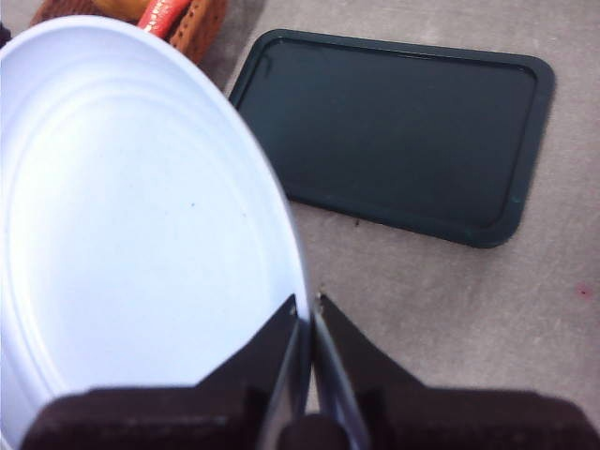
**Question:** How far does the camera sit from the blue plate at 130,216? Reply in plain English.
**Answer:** Somewhere near 6.7 in.

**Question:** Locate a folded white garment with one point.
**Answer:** I can't spot any folded white garment.

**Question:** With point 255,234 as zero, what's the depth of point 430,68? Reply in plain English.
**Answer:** Estimated 8.5 in.

